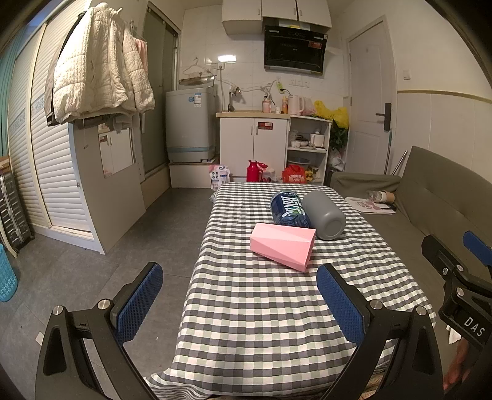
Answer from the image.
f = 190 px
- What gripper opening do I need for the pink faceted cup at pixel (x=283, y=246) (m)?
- 0.057 meters
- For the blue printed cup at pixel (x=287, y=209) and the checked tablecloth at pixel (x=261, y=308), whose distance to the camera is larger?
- the blue printed cup
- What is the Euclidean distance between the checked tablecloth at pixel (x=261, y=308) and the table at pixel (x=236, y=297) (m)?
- 0.038 meters
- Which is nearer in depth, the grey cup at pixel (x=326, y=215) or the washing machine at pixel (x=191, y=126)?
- the grey cup
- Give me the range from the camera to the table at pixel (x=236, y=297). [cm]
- 23.7 centimeters
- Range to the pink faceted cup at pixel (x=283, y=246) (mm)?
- 271 millimeters
